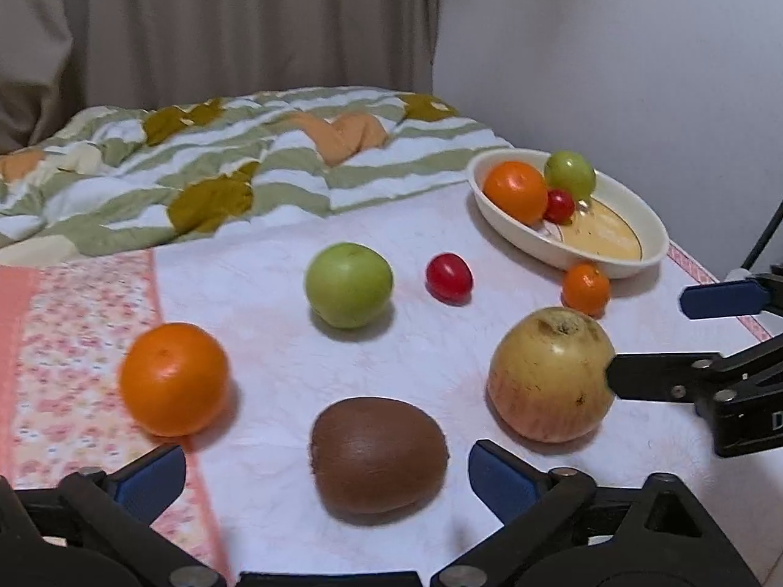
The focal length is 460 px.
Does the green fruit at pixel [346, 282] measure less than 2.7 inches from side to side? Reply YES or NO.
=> YES.
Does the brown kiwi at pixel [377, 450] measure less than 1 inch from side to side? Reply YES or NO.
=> NO.
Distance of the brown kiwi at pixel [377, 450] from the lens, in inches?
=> Estimated at 7.3 inches.
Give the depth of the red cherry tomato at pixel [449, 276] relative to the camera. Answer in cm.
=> I'd estimate 29.4 centimetres.
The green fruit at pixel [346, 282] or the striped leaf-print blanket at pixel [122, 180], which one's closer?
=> The closer one is the green fruit.
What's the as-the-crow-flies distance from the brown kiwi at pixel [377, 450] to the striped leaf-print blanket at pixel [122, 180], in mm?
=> Somewhere around 777 millimetres.
